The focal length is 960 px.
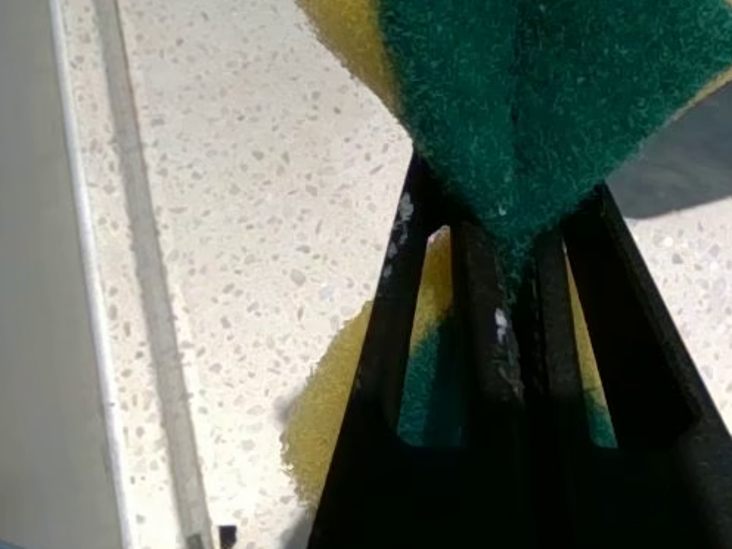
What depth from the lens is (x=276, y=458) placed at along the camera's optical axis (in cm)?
30.3

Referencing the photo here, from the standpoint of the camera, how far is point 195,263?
32.9 centimetres

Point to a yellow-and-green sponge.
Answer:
(523, 33)

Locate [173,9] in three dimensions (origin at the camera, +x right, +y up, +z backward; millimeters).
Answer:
(-74, 103, -367)

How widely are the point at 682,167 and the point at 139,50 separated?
371mm

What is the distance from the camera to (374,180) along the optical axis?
0.336 metres

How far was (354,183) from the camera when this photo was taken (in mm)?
336

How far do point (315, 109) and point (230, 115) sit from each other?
31mm

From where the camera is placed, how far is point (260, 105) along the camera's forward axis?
350 millimetres

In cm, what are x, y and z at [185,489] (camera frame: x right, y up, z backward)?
(-5.4, -6.4, -29.7)

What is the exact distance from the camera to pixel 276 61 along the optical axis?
35.8cm

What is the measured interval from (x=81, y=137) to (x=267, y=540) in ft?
0.495

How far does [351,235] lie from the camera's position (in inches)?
12.96

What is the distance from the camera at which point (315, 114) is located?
0.348 metres
